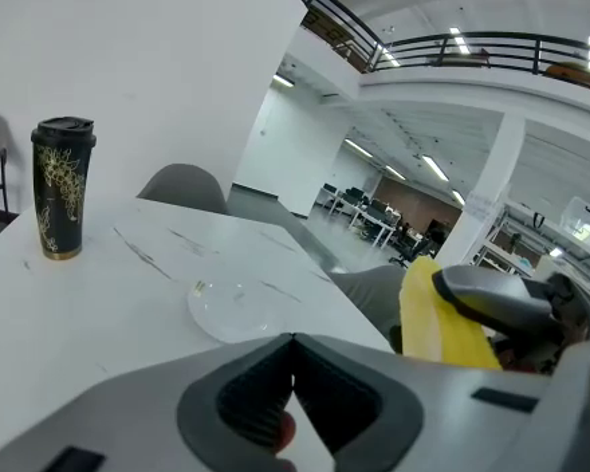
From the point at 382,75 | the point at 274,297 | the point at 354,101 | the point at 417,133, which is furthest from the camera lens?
the point at 417,133

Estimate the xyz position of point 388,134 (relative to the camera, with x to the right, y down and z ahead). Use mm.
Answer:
(1994, -2155, 3851)

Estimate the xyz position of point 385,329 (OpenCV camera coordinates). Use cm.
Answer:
(33.3, 34.2, 67.3)

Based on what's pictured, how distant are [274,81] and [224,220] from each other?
3.993 meters

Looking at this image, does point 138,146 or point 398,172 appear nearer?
point 138,146

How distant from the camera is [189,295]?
0.268 m

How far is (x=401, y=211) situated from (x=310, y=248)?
3.232 metres

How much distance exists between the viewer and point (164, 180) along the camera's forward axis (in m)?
0.672

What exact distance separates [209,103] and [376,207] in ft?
14.143

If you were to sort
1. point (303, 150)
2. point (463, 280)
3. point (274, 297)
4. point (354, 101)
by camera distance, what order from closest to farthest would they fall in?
point (463, 280) → point (274, 297) → point (354, 101) → point (303, 150)

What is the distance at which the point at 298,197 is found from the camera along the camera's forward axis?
4625 millimetres

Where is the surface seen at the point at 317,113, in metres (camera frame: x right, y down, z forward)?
(0.476, -2.581, 3.864)

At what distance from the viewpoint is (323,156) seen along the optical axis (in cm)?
436.5

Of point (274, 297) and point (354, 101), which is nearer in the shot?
point (274, 297)

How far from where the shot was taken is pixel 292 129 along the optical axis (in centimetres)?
386.4

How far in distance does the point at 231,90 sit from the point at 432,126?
128.87 inches

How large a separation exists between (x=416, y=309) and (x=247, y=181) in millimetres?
4235

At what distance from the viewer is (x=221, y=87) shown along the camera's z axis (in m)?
1.012

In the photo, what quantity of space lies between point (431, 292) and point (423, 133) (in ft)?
14.021

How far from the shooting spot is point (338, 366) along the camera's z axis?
0.072 m

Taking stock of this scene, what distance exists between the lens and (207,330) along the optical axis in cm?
23.0

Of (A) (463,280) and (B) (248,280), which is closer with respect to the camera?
(A) (463,280)

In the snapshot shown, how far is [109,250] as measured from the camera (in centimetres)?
26.0
